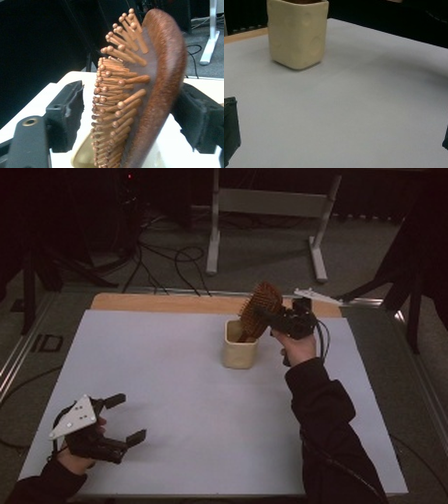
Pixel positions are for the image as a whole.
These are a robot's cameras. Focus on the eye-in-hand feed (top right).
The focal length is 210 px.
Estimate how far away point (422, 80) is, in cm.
38.3
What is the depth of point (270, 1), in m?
0.328
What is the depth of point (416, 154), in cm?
23.1
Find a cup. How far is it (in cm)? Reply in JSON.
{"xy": [297, 30], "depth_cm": 32.6}
